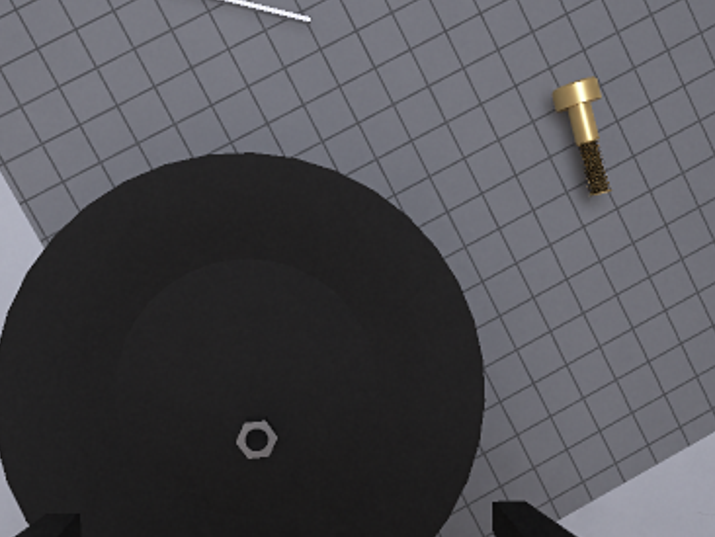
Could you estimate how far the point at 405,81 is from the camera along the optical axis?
9.93 inches

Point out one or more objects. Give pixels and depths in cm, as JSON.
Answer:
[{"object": "plate", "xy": [221, 344], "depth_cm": 23.9}, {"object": "bolt", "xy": [585, 127], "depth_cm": 25.2}, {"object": "nut", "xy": [258, 448], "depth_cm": 23.8}]

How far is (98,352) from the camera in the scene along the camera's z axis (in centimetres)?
22.7

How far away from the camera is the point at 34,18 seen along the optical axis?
224 millimetres

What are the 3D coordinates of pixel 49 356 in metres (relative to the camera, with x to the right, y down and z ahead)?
(-0.130, 0.037, 0.217)

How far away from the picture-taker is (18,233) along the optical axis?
9.01 inches

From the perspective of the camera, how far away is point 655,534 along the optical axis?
0.284 m

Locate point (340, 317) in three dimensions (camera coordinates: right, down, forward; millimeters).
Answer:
(-8, 23, 247)

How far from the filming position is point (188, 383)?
0.777 ft

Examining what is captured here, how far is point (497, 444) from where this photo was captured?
0.266 m

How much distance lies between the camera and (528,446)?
269mm
